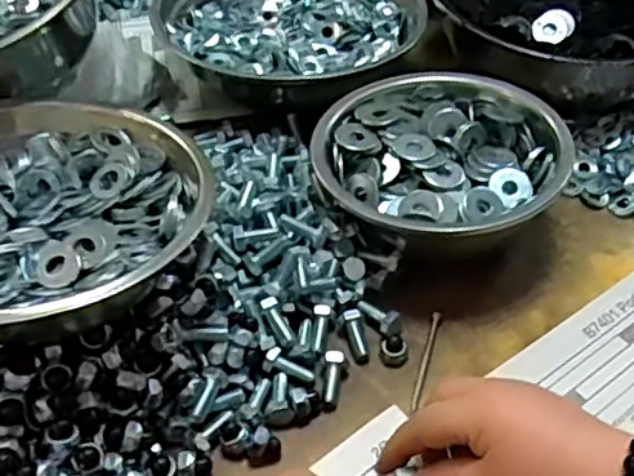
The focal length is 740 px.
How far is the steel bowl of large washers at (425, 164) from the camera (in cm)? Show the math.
Edges: (308, 159), (575, 159)
Physical span ≈ 19.1 cm
Span in pixels = 575 - 308 = 267 px
Depth = focal length · physical span / span in pixels = 740 · 19.1 / 267 = 52.9 cm
